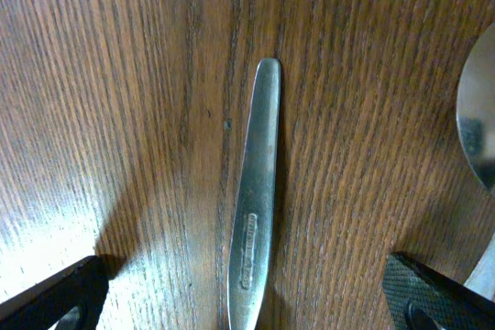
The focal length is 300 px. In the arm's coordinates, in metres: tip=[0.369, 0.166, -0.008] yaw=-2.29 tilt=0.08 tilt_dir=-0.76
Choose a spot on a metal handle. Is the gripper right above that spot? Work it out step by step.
Metal handle: pixel (254, 202)
Spot straight below the gripper: (244, 270)
Error right in the image ≈ 0.003 m
Error up in the image ≈ 0.027 m
Image right, in the arm's axes = (cos(yaw), sin(yaw)) = (cos(-2.29), sin(-2.29)) = (-0.659, -0.752)
Image up, in the arm's axes = (-sin(yaw), cos(yaw)) = (0.752, -0.659)
Move = error right × image right + error up × image up = 0.003 × (-0.659, -0.752) + 0.027 × (0.752, -0.659) = (0.018, -0.020) m
Target = tip + move = (0.369, 0.166) + (0.018, -0.020) = (0.387, 0.146) m
Length of the move = √(0.018² + (-0.020)²) = 0.027 m
Lined up (within 0.02 m)? 0.027 ≥ 0.02, so no
